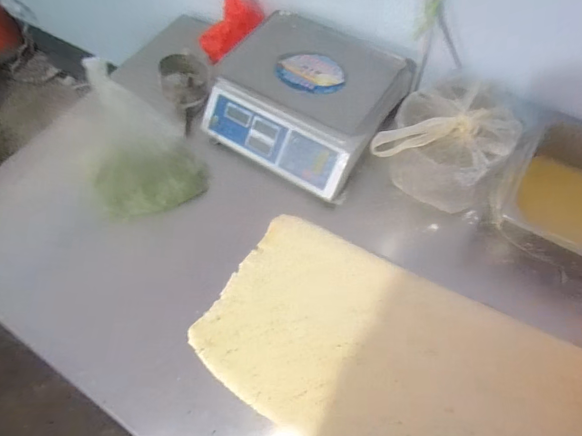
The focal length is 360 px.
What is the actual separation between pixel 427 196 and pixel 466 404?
0.34m

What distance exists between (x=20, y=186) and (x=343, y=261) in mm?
743

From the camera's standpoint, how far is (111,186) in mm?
720

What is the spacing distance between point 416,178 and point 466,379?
334mm

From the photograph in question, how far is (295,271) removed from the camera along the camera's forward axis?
0.63 m

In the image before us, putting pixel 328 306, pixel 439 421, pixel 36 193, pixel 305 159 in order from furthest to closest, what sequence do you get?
pixel 36 193 → pixel 305 159 → pixel 328 306 → pixel 439 421

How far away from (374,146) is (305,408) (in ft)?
1.43

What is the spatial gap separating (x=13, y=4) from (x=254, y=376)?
2.29 metres

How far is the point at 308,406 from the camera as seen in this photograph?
1.755 feet

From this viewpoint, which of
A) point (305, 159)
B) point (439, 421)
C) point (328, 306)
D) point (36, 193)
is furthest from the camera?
point (36, 193)

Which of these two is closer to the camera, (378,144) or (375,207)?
(378,144)

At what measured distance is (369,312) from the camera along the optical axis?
1.927 feet

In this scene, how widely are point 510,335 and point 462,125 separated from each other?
35.4cm

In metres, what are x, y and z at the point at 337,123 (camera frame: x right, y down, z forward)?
(0.090, -0.177, 0.661)

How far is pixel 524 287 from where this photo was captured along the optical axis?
617 millimetres

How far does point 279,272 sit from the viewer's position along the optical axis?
635 millimetres

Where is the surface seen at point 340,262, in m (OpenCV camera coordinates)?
(0.089, 0.079, 0.628)

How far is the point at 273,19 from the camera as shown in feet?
2.62

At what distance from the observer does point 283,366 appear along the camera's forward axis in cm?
56.9

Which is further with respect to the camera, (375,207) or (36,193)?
(36,193)

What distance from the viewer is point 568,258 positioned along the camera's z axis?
0.56 m

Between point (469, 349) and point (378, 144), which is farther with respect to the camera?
point (378, 144)

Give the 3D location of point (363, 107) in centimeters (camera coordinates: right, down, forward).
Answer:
(13.6, -20.5, 65.1)
